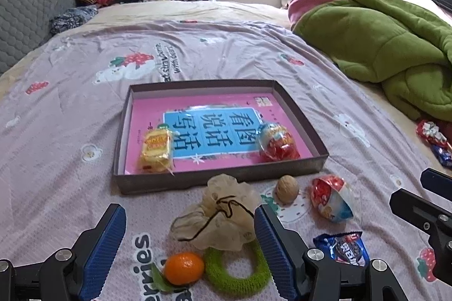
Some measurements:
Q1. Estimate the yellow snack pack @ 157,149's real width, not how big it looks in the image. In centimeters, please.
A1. 4.1 cm

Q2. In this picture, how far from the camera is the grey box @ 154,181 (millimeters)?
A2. 284 mm

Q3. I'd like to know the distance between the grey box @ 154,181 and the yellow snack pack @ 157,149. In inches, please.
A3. 1.6 in

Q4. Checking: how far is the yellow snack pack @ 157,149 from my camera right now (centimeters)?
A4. 29.6 cm

